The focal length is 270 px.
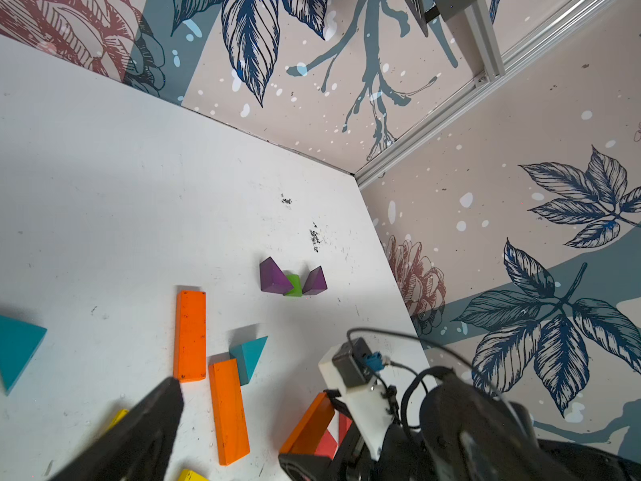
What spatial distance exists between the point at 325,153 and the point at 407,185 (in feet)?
0.843

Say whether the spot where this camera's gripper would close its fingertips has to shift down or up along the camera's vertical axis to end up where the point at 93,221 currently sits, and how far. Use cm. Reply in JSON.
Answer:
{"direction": "up", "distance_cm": 6.8}

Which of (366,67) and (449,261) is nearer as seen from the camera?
(366,67)

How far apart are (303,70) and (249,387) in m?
0.509

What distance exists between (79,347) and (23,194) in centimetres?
14.8

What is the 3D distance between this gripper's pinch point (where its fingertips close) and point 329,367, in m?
0.179

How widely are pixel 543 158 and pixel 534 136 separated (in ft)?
0.171

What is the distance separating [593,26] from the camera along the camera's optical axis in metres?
0.556

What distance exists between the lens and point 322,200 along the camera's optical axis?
25.42 inches

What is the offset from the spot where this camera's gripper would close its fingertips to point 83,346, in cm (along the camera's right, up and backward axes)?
(-20.7, -3.9, -13.6)

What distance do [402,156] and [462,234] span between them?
278 mm

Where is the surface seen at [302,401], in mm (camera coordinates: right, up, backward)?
(-26, -205, -371)

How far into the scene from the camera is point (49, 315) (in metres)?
0.224

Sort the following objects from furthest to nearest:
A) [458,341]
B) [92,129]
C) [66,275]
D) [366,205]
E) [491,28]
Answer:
[366,205] > [458,341] > [491,28] > [92,129] > [66,275]

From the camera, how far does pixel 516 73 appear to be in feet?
2.096

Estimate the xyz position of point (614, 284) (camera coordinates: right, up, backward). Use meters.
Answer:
(0.528, -0.074, -0.508)

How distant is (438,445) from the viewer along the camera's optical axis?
0.189 meters

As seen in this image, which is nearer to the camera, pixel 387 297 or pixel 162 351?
pixel 162 351

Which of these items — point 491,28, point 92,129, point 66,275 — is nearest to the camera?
point 66,275

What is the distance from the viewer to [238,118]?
0.542 metres

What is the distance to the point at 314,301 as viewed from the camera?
47.5cm

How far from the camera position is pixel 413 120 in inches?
29.34

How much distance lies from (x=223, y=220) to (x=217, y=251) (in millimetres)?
53

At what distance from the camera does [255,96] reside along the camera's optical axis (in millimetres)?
518

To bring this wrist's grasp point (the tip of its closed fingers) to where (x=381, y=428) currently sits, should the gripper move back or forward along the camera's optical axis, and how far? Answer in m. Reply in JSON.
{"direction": "forward", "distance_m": 0.166}

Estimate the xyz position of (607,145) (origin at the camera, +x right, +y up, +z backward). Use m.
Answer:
(0.535, 0.167, -0.523)
